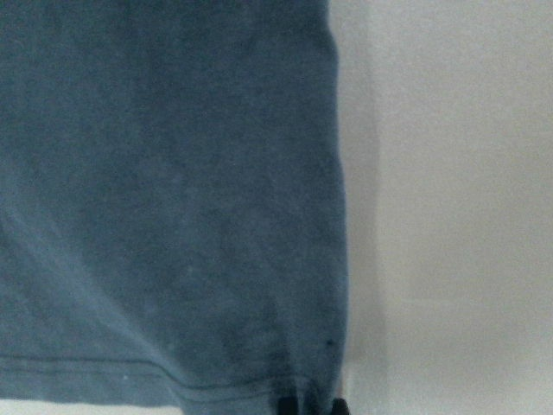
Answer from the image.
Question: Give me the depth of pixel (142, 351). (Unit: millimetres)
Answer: ~151 mm

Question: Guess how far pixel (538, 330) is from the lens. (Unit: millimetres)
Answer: ~137 mm

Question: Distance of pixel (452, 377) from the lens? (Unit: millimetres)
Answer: ~145 mm

